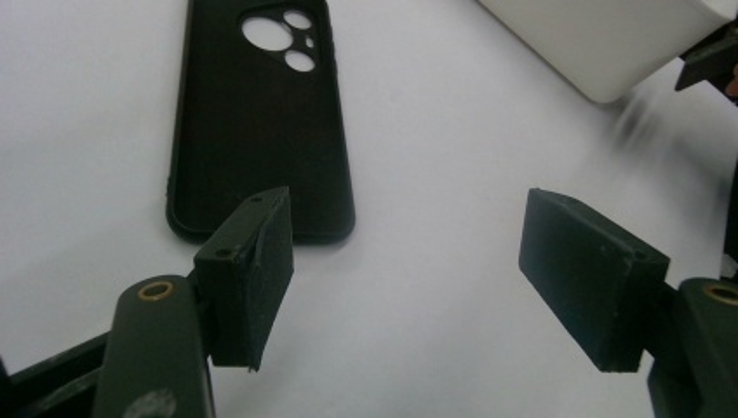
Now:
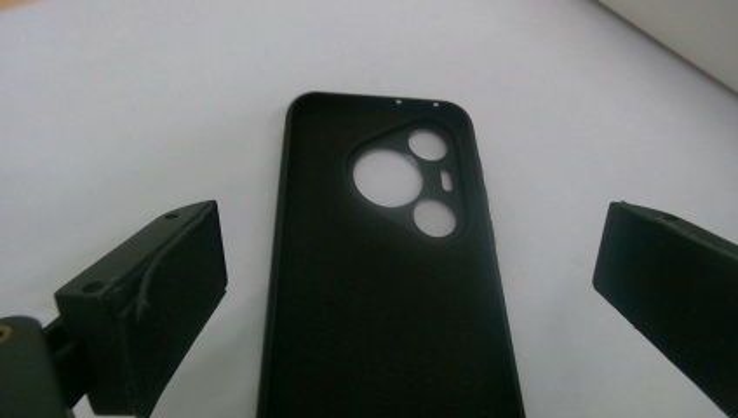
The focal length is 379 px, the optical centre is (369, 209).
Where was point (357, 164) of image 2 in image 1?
[245, 23]
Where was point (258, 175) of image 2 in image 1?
[169, 15]
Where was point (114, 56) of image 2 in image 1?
out of view
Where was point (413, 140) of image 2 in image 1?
[287, 16]
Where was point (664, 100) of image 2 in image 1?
[463, 25]
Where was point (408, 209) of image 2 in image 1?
[281, 53]
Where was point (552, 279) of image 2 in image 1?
[374, 105]
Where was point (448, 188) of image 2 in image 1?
[310, 46]
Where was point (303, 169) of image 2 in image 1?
[204, 16]
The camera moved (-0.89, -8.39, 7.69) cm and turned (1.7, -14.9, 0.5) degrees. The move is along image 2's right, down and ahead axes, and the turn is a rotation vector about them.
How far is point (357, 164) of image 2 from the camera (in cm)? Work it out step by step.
Match in image 1: (245, 23)
Lens distortion: small
With the camera's turn undone = (245, 23) rotated by (-1.7, 14.9, -0.5) degrees = (347, 46)
Parallax in y = 46 − 164 = -118 px
Pixels from centre = 46 − 209 = -163 px
Depth = (focal length × move down − pixels from centre × move ahead) ÷ parallax = (379 × (-8.39) − (-163) × 7.69) ÷ (-118) = (-3179.81 − (-1253.47)) ÷ (-118) = -1926.34 ÷ (-118) = 16.3 cm
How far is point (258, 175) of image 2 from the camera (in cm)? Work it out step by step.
Match in image 1: (169, 15)
Lens distortion: small
With the camera's turn undone = (169, 15) rotated by (-1.7, 14.9, -0.5) degrees = (282, 47)
Parallax in y = 47 − 175 = -128 px
Pixels from centre = 47 − 209 = -162 px
Depth = (focal length × move down − pixels from centre × move ahead) ÷ parallax = (379 × (-8.39) − (-162) × 7.69) ÷ (-128) = (-3179.81 − (-1245.78)) ÷ (-128) = -1934.03 ÷ (-128) = 15.1 cm
